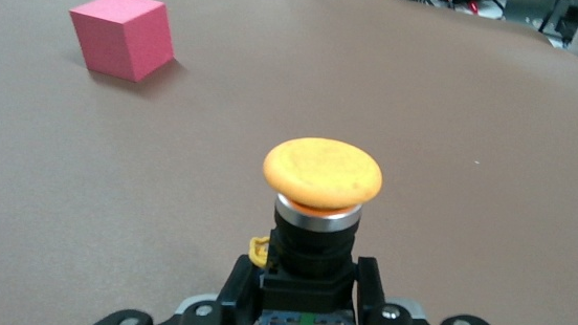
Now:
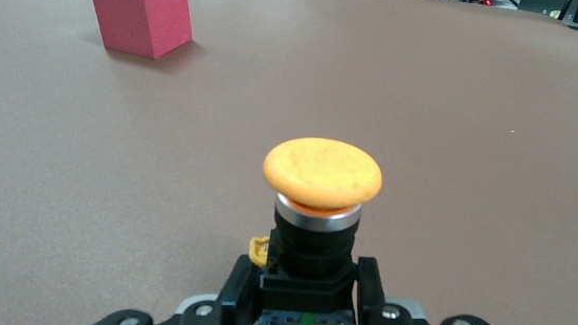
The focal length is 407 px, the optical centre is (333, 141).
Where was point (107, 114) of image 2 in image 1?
[88, 147]
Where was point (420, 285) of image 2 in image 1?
out of view
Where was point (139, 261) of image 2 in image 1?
[114, 308]
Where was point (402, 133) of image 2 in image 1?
hidden
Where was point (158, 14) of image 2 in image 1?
[138, 39]
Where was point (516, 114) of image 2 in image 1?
[483, 143]
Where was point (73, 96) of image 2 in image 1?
[56, 126]
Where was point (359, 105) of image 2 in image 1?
[332, 134]
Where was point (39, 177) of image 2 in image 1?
[22, 219]
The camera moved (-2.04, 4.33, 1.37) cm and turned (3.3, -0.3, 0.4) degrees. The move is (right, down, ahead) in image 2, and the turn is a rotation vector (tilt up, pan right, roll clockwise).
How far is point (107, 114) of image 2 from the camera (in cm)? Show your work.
Same point in image 1: (88, 147)
Lens distortion: small
With the camera's turn undone = (88, 147) rotated by (-3.3, 0.3, -0.4) degrees = (90, 172)
Shift in y = 172 - 114 = 58 px
Pixels from centre = 172 - 141 = 31 px
Depth = (focal length · move down - pixels from centre · move ahead) / shift = (407 · 4.33 - 31 · 1.37) / 58 = (1762.31 - 42.47) / 58 = 1719.84 / 58 = 29.7 cm
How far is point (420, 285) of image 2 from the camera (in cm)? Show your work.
Same point in image 1: out of view, so can't triangulate
Estimated depth ≈ 19.4 cm
